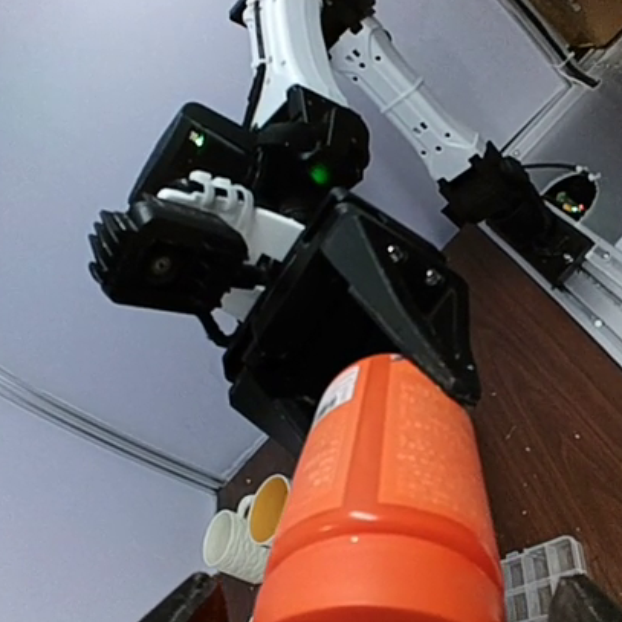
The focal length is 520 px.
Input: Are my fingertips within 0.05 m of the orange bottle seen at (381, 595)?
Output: Yes
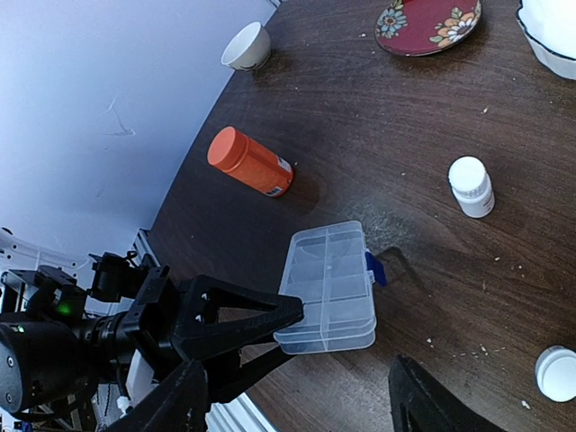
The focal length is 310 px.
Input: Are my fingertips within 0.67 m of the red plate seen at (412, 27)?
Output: Yes
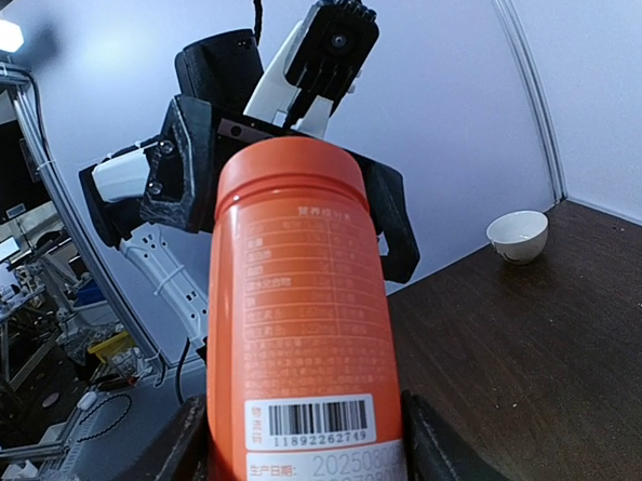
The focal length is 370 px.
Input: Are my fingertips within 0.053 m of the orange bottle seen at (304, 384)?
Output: Yes
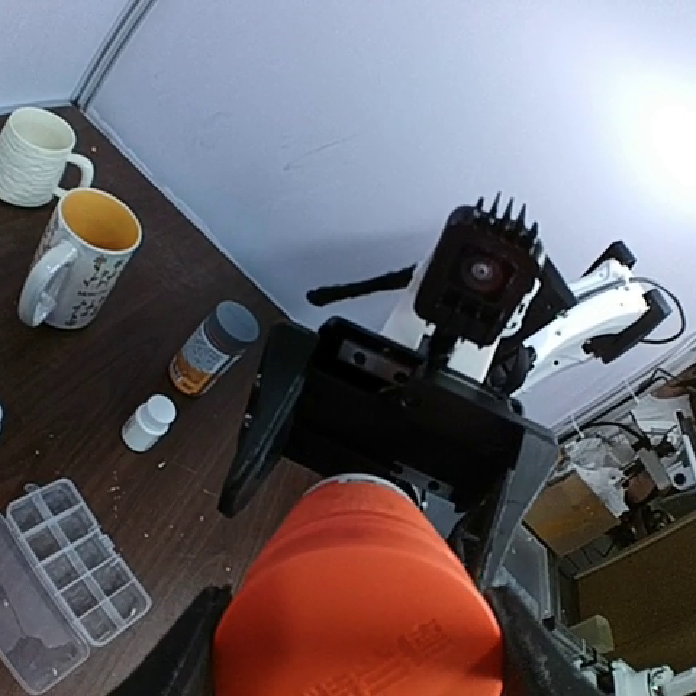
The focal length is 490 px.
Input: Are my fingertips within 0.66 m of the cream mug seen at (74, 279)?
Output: Yes
